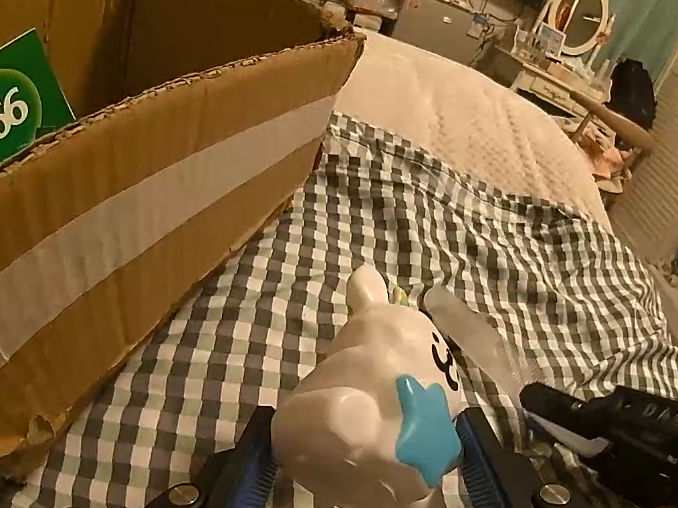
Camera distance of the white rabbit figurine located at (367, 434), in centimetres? about 9 centimetres
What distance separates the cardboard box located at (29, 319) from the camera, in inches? about 3 inches
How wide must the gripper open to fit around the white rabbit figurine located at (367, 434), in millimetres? about 42 millimetres
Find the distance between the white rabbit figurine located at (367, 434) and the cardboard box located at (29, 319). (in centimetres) about 10 centimetres
